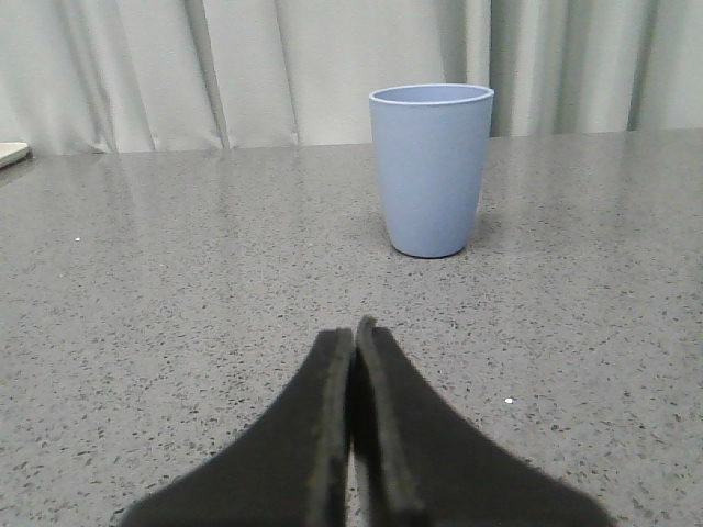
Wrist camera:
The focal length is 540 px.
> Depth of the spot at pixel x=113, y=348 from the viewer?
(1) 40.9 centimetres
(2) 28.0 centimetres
2
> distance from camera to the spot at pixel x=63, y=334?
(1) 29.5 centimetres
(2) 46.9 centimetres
1
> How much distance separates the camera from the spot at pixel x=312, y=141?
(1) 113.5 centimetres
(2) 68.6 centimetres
2
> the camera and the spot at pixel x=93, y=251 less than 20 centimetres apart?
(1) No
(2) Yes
1
